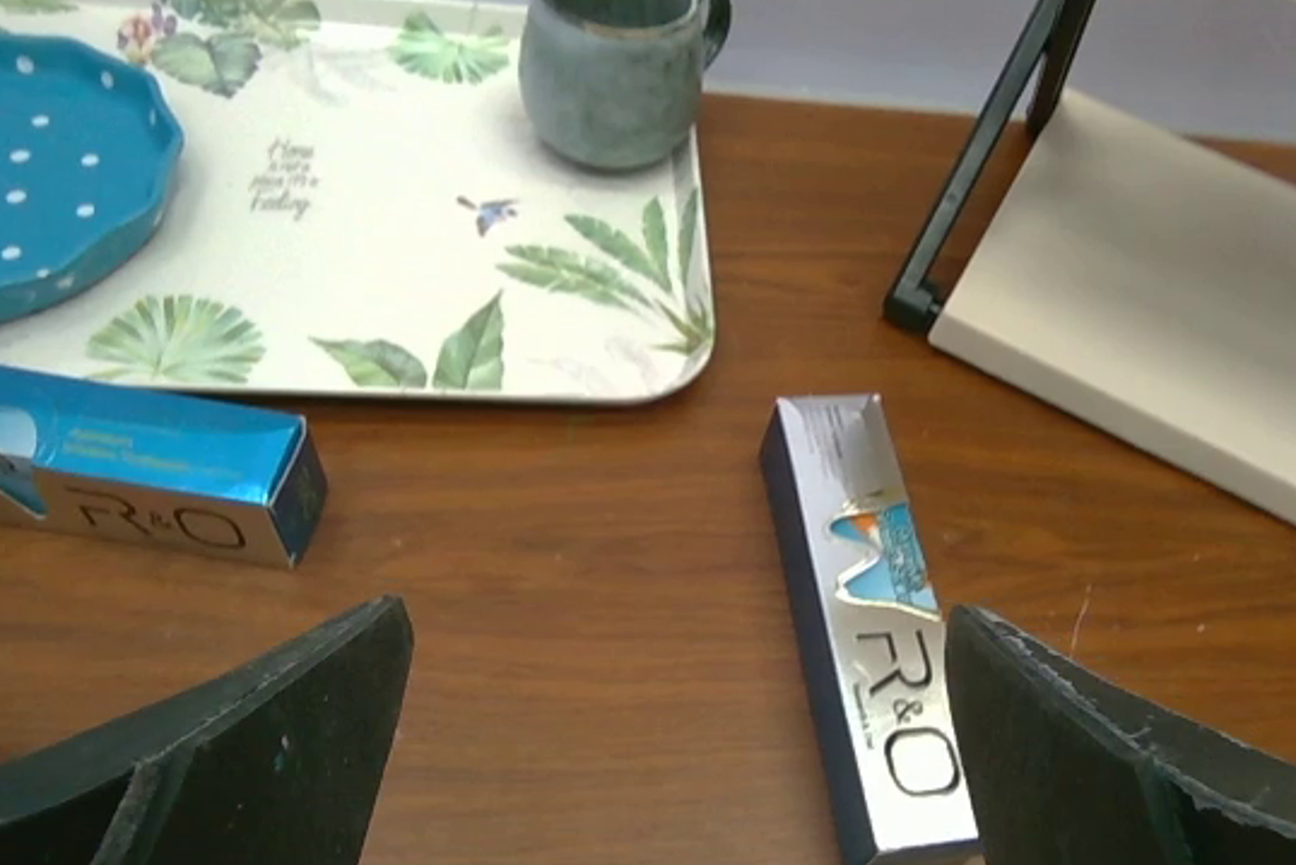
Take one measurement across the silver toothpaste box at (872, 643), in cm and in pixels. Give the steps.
Real size ≈ 18.5 cm
Opposite edges: (822, 397), (917, 862)
Apparent size = √((917 - 822)² + (862 - 397)²) = 475 px
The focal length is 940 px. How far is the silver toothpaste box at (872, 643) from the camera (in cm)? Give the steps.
Distance = focal length × real size / apparent size = 940 × 18.5 / 475 = 36.6 cm
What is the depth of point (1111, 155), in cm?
56.3
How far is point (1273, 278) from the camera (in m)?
0.52
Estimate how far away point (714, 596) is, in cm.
38.7
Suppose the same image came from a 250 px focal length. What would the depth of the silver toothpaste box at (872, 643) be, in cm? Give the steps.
Distance = focal length × real size / apparent size = 250 × 18.5 / 475 = 9.7 cm
